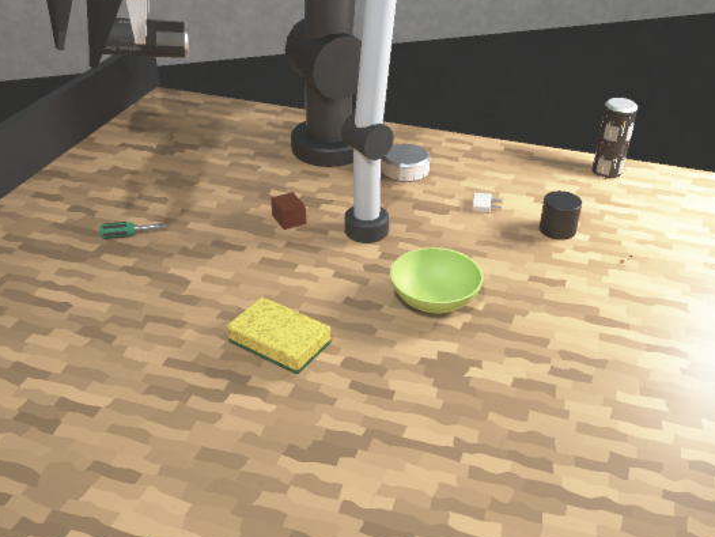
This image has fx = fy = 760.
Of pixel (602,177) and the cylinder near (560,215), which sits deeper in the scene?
pixel (602,177)

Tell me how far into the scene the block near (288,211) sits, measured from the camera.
approximately 1.184 metres

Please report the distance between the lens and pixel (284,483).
approximately 0.805 metres

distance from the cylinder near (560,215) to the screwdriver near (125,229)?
approximately 0.663 metres

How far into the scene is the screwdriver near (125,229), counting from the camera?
approximately 1.169 metres

